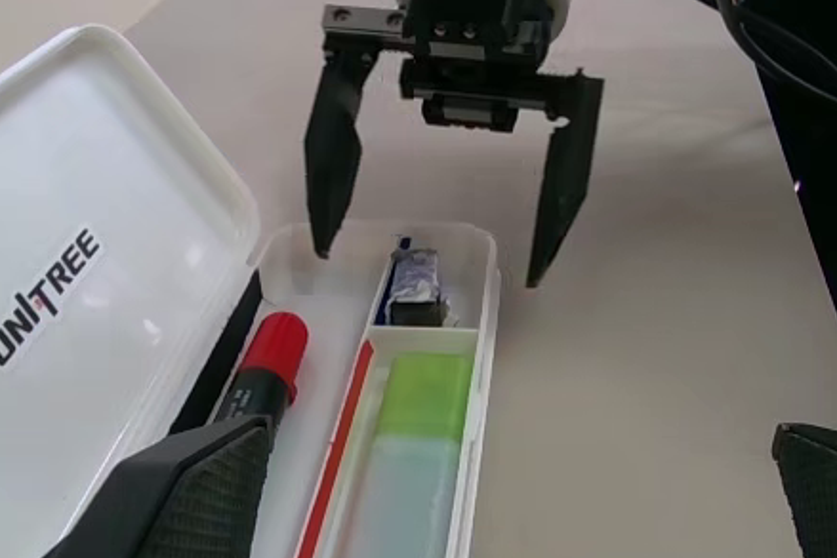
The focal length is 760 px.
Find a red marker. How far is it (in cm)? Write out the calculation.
Position in the image: (265, 383)
Edge pixels: (243, 361), (295, 386)
Span in the image = sqrt((295 - 243)**2 + (386 - 361)**2) = 58 px
Real span ~ 1.9 cm
Depth = focal length * real span / span in the image = 760 * 1.9 / 58 = 24.9 cm
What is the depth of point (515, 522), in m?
0.210
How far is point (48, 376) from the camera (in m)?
0.207
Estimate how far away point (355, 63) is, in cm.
27.7
